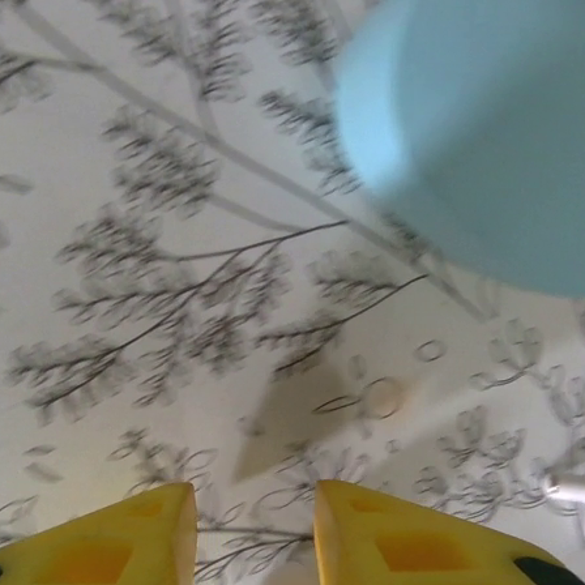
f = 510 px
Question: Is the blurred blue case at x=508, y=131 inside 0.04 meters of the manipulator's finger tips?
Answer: no

